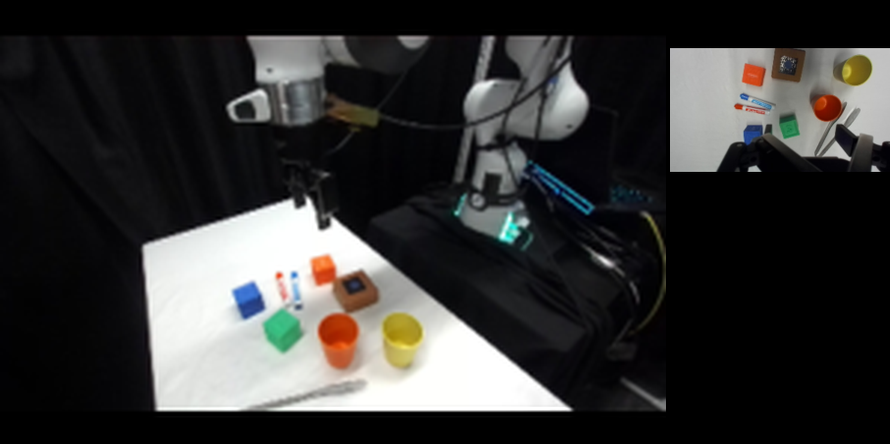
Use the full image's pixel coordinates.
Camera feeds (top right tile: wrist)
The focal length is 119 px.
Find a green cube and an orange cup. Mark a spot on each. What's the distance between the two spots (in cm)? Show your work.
Green cube: at (788, 126), depth ≈ 39.8 cm
Orange cup: at (827, 107), depth ≈ 40.9 cm
Difference in the image plane ≈ 15.0 cm
Depth difference = 40.9 - 39.8 = 1.1 cm
Straight-line distance = √(difference in the image plane² + depth difference²) = √(15.0² + 1.1²) = 15.0 cm
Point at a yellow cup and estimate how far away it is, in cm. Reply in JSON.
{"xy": [854, 70], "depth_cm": 38.2}
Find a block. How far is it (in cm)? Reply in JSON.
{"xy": [788, 65], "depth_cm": 35.9}
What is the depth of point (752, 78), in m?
0.35
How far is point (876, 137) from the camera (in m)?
0.46
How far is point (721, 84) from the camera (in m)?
0.41
